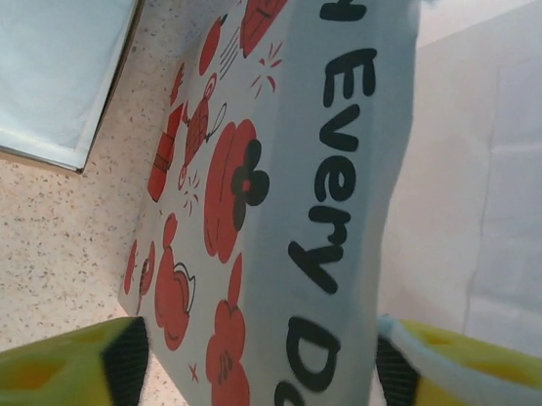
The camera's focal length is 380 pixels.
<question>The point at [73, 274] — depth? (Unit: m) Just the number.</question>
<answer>0.284</answer>
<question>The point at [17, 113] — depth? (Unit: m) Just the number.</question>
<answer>0.214</answer>
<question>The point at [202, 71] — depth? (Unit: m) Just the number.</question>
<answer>0.221</answer>
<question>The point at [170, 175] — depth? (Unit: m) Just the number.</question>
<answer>0.239</answer>
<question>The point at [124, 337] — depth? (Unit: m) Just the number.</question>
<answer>0.078</answer>
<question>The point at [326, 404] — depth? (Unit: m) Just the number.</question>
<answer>0.086</answer>
